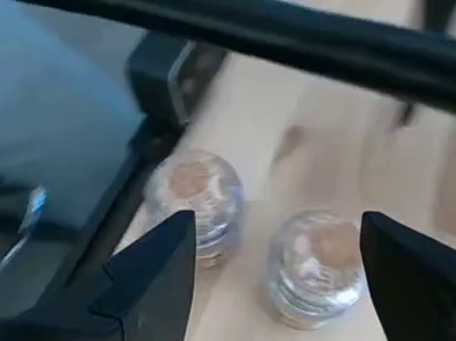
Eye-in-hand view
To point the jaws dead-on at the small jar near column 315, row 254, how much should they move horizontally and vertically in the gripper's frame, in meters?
0.02 meters right, then 0.04 meters down.

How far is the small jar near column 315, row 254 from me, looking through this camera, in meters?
0.16 meters.

